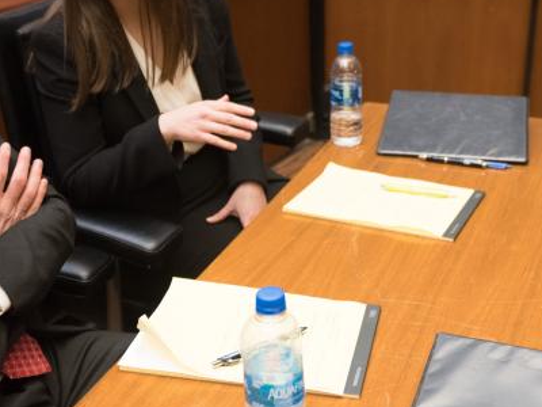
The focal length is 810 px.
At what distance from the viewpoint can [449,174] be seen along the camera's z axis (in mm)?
1559

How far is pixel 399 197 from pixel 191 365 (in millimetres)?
595

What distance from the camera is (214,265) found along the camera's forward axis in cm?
123

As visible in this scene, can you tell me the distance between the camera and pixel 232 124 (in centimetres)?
154

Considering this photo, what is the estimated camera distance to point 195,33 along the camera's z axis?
1.86 m

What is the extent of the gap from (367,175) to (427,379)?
645 millimetres

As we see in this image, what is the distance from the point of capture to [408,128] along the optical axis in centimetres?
172

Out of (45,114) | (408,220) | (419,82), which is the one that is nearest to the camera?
(408,220)

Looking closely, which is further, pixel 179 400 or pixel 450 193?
pixel 450 193

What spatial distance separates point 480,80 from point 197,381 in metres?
2.62

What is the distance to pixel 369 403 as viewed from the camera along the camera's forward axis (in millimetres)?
929

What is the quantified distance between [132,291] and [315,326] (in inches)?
29.5

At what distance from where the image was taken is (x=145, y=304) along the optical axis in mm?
1705

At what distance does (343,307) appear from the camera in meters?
1.10

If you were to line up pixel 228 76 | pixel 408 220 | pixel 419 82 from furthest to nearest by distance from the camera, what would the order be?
pixel 419 82 → pixel 228 76 → pixel 408 220

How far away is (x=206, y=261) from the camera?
1.76m

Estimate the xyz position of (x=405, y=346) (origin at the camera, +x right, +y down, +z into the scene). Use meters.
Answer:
(0.17, 0.18, 1.03)

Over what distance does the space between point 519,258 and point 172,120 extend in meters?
0.70

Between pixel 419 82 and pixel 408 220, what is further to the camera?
pixel 419 82

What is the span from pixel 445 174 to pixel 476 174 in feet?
0.19

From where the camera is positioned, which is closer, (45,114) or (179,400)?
(179,400)

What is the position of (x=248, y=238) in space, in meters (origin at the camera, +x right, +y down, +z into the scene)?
(-0.04, 0.06, 1.33)

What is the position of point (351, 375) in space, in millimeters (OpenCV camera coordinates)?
(95, 205, 972)
